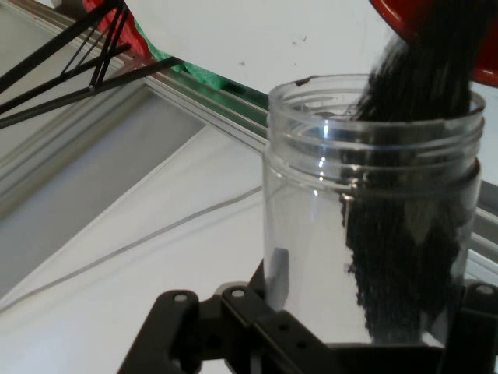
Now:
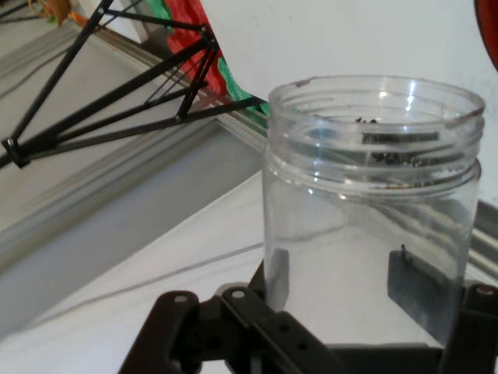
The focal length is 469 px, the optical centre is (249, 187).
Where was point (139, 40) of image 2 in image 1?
[53, 6]
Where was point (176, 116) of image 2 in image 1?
[89, 86]
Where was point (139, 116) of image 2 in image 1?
[64, 89]
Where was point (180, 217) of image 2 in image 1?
[115, 195]
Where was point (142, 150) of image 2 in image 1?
[67, 127]
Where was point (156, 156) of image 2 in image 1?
[85, 131]
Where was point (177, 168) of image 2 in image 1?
[109, 142]
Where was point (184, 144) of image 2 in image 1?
[114, 115]
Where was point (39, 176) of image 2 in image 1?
out of view
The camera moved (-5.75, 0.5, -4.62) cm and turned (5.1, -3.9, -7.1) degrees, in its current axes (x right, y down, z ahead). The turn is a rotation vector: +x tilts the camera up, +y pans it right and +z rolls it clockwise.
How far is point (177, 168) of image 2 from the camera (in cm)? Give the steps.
Same point in image 1: (109, 142)
Lens distortion: small
Without the rotation = (109, 142) rotated by (-5.1, 3.9, 7.1) degrees = (148, 170)
Parallax in x = 148 - 177 = -29 px
Pixels from centre = 148 - 249 = -101 px
Depth = (focal length * move right - pixels from centre * move ahead) / parallax = (469 * (-5.75) - (-101) * (-4.62)) / (-29) = (-2696.75 - 466.62) / (-29) = -3163.37 / (-29) = 109.1 cm
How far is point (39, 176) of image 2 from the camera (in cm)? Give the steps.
Same point in image 1: out of view, so can't triangulate
Depth by eye ≈ 130.3 cm
